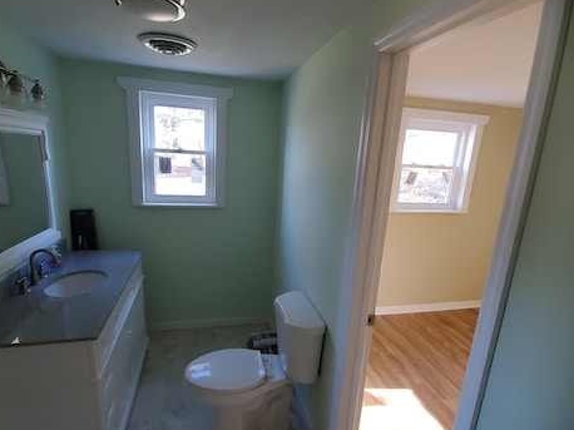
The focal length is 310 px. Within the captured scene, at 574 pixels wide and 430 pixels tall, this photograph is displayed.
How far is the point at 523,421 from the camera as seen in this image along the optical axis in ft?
2.11

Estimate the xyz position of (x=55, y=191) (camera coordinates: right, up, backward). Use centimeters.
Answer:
(-158, 16, -202)

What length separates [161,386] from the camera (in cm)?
207

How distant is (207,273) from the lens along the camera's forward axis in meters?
2.76

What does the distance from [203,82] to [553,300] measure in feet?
8.14

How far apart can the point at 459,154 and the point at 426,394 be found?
226cm

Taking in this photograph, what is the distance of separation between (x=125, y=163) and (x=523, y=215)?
2.51m

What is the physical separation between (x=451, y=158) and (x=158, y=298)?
317cm

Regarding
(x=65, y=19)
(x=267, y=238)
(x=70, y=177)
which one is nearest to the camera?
(x=65, y=19)

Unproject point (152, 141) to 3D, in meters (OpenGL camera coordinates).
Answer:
(-1.12, 0.60, -2.51)

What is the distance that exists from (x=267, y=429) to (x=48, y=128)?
90.7 inches

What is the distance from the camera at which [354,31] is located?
1384 mm

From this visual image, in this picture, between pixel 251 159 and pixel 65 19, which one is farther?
pixel 251 159

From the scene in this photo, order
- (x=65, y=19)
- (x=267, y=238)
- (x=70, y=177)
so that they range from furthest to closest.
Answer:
(x=267, y=238) → (x=70, y=177) → (x=65, y=19)

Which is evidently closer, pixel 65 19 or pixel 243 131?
pixel 65 19

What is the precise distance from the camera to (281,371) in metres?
1.70

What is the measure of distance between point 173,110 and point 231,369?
2.01m

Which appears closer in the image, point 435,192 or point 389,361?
point 389,361

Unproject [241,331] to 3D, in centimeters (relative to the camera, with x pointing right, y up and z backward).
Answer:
(-44, -110, -281)

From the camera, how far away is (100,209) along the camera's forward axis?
2401 mm

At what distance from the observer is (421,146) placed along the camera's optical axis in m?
3.15

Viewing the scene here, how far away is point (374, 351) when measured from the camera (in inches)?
104

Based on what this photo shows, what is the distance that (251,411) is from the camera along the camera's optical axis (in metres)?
1.63
